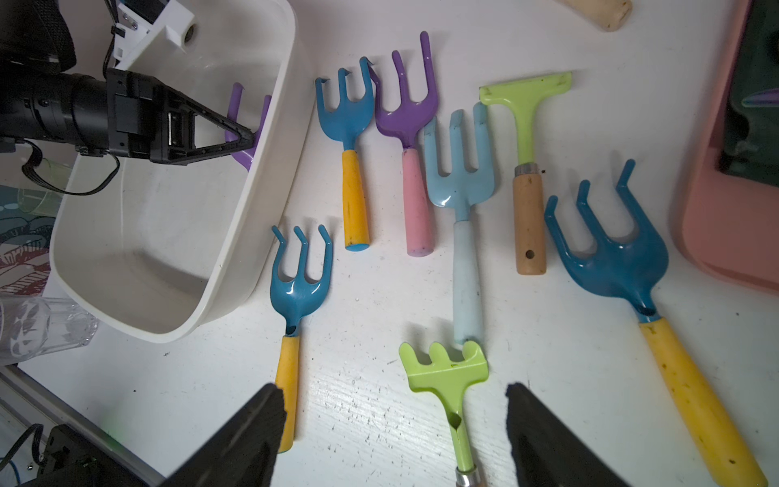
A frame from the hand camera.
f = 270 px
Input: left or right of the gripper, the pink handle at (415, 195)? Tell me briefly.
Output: My answer: right.
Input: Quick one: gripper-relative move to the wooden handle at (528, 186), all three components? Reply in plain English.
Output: Approximately 11.7 cm to the right, 2.3 cm up and 16.5 cm forward.
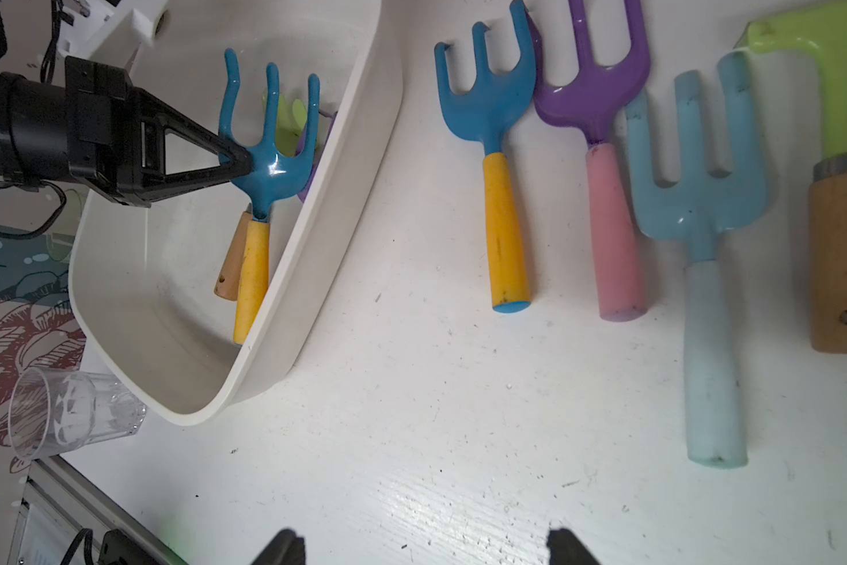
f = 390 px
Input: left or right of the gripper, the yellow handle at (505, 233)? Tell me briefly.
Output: My answer: right.
